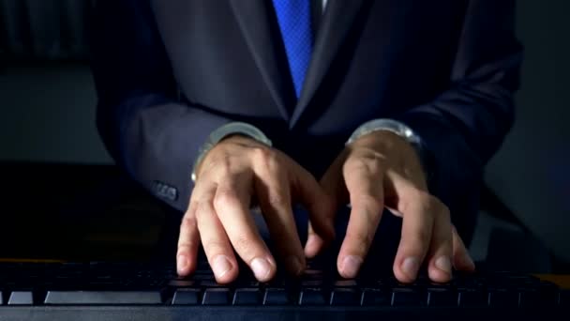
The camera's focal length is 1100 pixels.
The camera is separated from the keyboard key at (103,298) by 814 mm.
